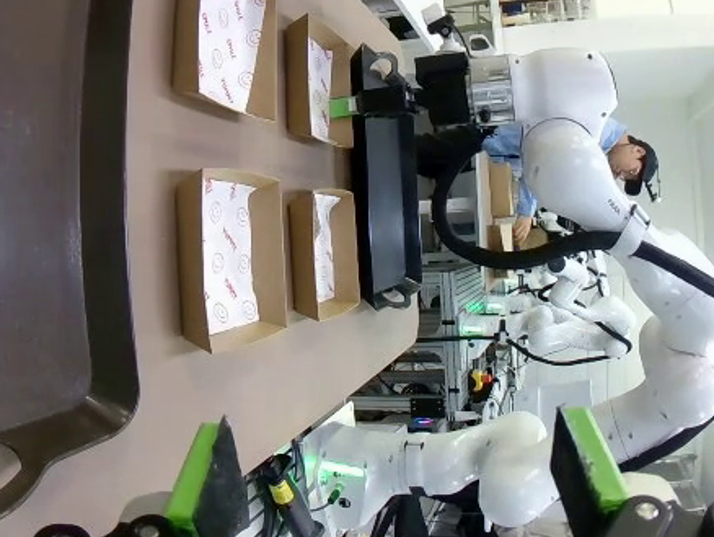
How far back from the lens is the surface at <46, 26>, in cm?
31.9 cm.
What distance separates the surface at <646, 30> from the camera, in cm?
388.8 cm.
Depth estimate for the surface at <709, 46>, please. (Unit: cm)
371.9 cm.
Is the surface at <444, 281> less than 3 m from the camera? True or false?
True.
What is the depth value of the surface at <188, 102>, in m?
0.488 m.
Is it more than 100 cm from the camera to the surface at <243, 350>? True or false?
False.
